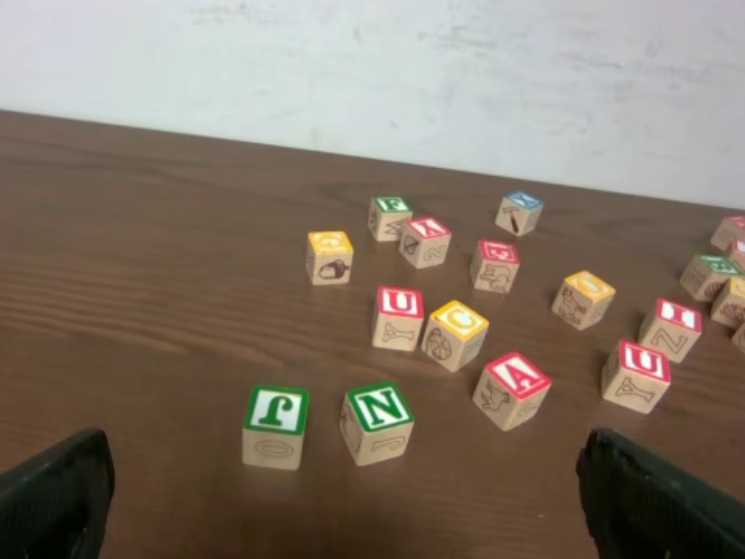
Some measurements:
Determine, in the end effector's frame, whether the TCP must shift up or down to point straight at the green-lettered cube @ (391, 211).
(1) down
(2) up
1

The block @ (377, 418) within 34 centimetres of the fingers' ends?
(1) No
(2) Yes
2

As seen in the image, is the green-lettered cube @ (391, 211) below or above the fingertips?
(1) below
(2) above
2

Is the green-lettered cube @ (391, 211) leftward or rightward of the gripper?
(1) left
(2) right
2

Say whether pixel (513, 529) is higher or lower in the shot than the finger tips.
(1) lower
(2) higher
1

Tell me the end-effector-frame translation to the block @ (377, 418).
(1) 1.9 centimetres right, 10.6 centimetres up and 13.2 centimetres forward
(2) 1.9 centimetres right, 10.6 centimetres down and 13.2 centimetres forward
2

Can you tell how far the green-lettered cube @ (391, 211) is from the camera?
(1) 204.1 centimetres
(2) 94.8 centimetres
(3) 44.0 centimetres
3

